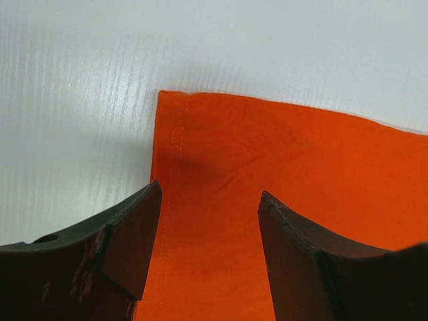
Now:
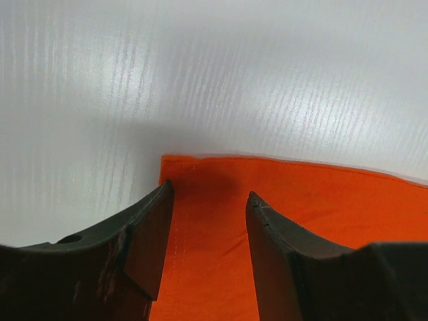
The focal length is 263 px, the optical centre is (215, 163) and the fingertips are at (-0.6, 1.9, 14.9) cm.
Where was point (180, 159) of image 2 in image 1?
[175, 96]
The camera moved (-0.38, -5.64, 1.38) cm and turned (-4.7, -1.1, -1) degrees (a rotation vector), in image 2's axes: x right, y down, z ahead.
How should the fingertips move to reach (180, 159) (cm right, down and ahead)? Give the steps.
Match in image 1: (175, 96)
Lens distortion: small
Corrected for the turn = (175, 96) rotated by (4.7, 1.1, 1) degrees = (181, 72)
Shift in y = 72 − 159 = -87 px
Pixels from centre = 72 − 163 = -91 px
Depth = (focal length × move down − pixels from centre × move ahead) ÷ shift = (263 × (-5.64) − (-91) × 1.38) ÷ (-87) = (-1483.32 − (-125.58)) ÷ (-87) = -1357.74 ÷ (-87) = 15.6 cm
Right of the camera = (x − centre x) × depth ÷ focal length = (180 − 215) × 15.6 ÷ 263 = -2.1 cm
Down from the camera = (y − centre y) × depth ÷ focal length = (159 − 163) × 15.6 ÷ 263 = -0.2 cm
From the fingertips = (right, down, depth) − fingertips = (-2.1, -0.2, 15.6) − (-0.6, 1.9, 14.9) = (-1.5, -2.1, 0.7) cm
Would closing now pinch that exact spot? no
